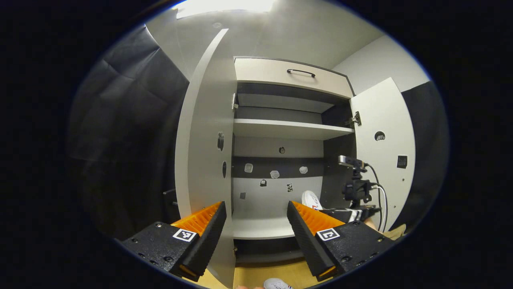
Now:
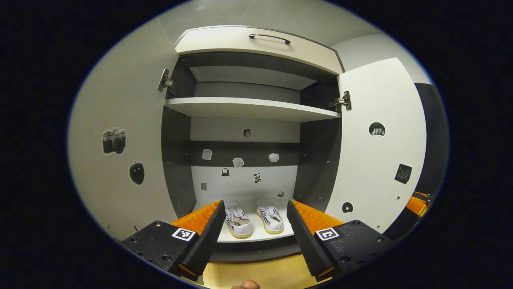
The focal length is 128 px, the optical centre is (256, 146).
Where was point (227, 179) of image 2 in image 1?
[264, 189]
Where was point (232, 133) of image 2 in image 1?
[269, 150]
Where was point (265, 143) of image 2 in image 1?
[296, 158]
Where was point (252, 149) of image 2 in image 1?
[285, 163]
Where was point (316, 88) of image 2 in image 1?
[334, 111]
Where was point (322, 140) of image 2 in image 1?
[342, 152]
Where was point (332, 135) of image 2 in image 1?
[348, 148]
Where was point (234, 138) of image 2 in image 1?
[271, 154]
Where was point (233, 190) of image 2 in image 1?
[268, 198]
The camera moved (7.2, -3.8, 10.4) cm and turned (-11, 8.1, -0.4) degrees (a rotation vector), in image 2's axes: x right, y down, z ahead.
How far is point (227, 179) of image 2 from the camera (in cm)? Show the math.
Same point in image 1: (264, 189)
Lens distortion: too large to triangulate
Depth ≈ 50.5 cm
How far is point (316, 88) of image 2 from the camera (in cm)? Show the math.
Same point in image 1: (334, 111)
Lens distortion: too large to triangulate
Depth ≈ 39.6 cm
